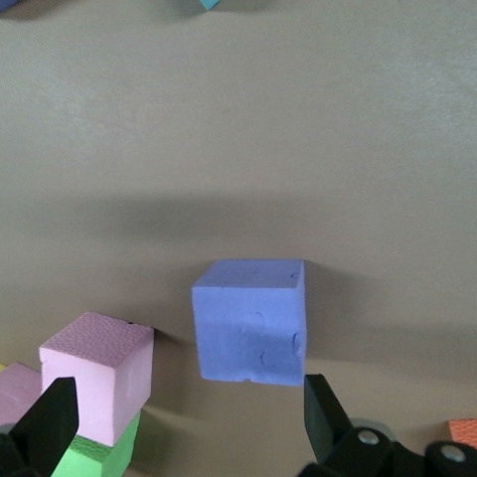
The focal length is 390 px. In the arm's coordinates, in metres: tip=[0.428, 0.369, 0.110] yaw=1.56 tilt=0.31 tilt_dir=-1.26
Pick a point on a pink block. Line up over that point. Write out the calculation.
Pink block: at (100, 350)
Going straight down, the gripper lands at: (226, 325)
Offset right in the picture ≈ -0.091 m
Offset up in the picture ≈ -0.034 m
Picture right, in the arm's axes = (cos(yaw), sin(yaw)) = (cos(1.56), sin(1.56)) = (0.011, 1.000)
Picture up, in the arm's axes = (-sin(yaw), cos(yaw)) = (-1.000, 0.011)
Move = offset right × picture right + offset up × picture up = -0.091 × (0.011, 1.000) + (-0.034) × (-1.000, 0.011) = (0.033, -0.091) m
New position = tip + move = (0.428, 0.369) + (0.033, -0.091) = (0.461, 0.278) m
Distance to move = √(0.033² + (-0.091)²) = 0.097 m
Lined up before the move (within 0.02 m)? 0.097 ≥ 0.02, so no
